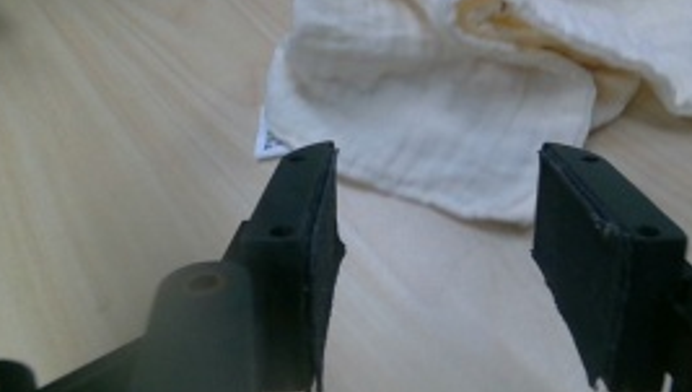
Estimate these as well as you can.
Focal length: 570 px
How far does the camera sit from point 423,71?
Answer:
About 22.1 centimetres from the camera.
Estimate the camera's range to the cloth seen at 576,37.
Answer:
Roughly 18.2 centimetres from the viewpoint.
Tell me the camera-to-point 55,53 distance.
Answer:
29.4 centimetres.
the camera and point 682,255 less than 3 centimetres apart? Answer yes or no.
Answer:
no
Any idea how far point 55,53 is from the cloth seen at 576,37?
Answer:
Approximately 25.3 centimetres.
